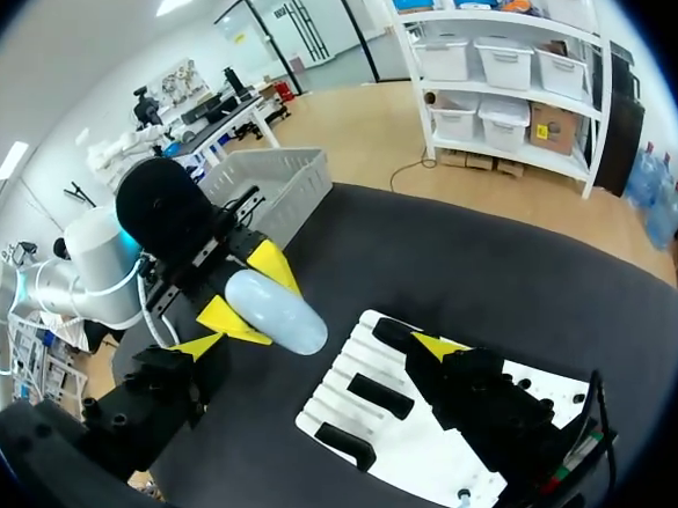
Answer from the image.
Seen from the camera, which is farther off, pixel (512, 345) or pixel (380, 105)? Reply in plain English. Pixel (380, 105).
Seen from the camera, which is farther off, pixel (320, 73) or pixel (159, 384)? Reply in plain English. Pixel (320, 73).
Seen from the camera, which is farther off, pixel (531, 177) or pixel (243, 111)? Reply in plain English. Pixel (243, 111).
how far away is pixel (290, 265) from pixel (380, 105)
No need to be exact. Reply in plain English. About 259 cm apart.
